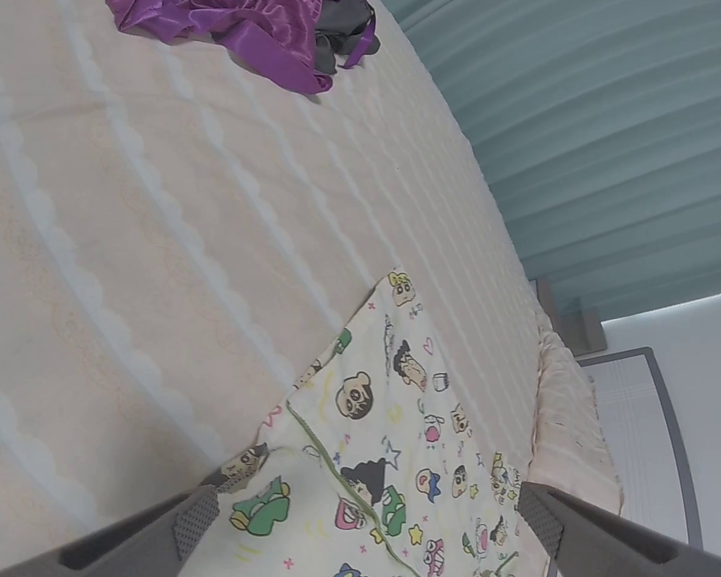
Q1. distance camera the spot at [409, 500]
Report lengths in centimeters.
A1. 27.4 cm from the camera.

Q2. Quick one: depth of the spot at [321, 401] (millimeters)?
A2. It's 232 mm away.

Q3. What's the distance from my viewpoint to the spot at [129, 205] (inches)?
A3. Roughly 6.9 in from the viewpoint.

